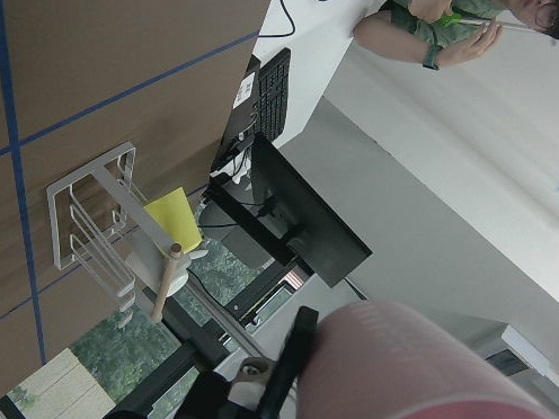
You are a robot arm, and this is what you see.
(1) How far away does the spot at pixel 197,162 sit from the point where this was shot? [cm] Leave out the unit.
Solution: 97
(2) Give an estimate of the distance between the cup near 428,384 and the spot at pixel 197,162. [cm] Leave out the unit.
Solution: 84
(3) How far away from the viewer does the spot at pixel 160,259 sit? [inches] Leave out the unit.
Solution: 28
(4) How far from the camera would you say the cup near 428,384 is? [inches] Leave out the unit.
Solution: 6
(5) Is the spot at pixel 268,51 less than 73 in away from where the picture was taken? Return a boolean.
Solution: True
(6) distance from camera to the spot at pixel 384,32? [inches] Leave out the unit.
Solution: 55
